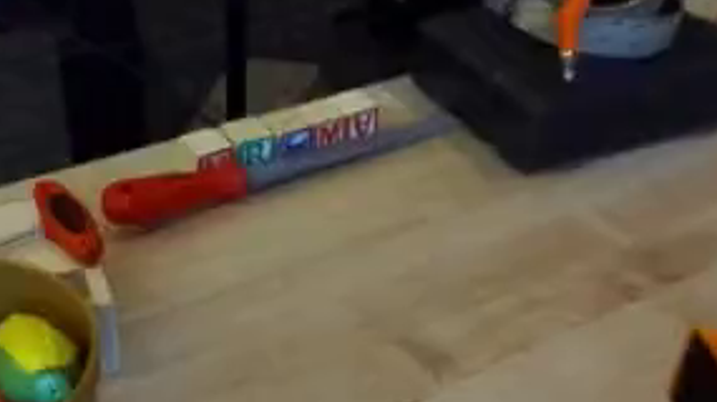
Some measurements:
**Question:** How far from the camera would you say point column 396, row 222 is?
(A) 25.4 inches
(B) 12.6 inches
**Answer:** A

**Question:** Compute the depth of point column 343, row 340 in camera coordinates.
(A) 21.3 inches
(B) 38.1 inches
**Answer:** A

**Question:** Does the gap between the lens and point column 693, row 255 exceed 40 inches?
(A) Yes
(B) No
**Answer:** B

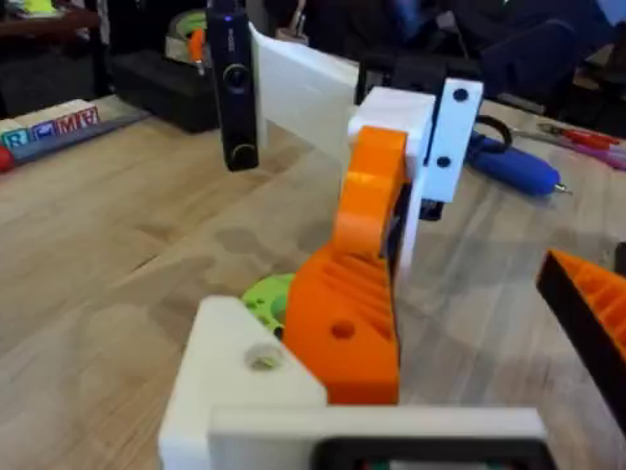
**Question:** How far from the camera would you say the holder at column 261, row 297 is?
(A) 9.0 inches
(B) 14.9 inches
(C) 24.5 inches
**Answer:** B

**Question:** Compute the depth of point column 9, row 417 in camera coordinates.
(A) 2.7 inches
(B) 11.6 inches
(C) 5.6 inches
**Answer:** B

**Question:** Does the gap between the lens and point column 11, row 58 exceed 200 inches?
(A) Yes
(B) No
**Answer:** B

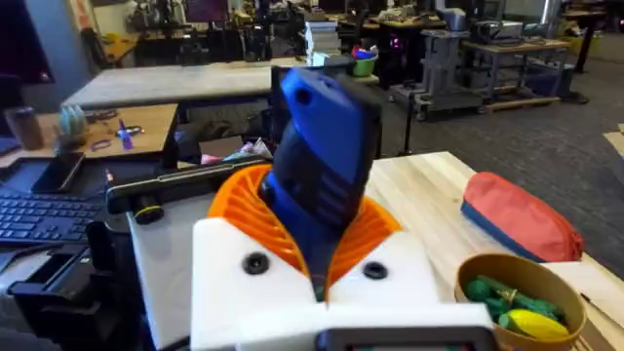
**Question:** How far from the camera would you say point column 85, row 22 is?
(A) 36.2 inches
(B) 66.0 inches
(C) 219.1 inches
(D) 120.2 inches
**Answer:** D

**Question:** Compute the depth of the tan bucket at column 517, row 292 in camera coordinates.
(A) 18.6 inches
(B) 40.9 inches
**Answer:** A

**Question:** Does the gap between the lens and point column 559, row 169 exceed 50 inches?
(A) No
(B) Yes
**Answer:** B

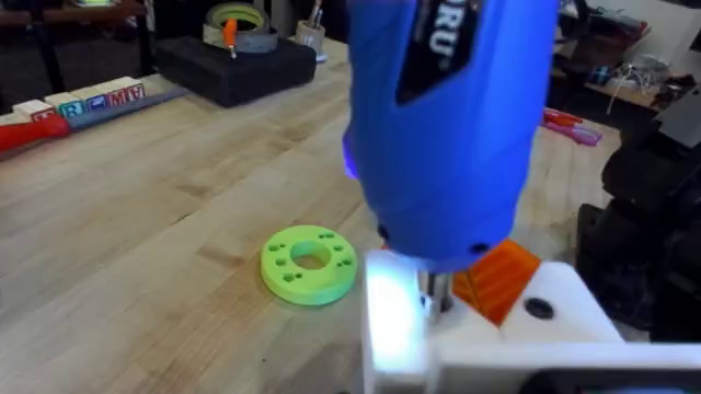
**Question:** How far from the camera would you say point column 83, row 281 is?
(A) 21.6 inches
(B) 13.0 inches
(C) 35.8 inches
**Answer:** B

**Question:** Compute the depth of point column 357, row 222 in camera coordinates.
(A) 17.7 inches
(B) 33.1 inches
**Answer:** A

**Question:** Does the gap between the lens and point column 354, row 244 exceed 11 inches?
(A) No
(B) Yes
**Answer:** B

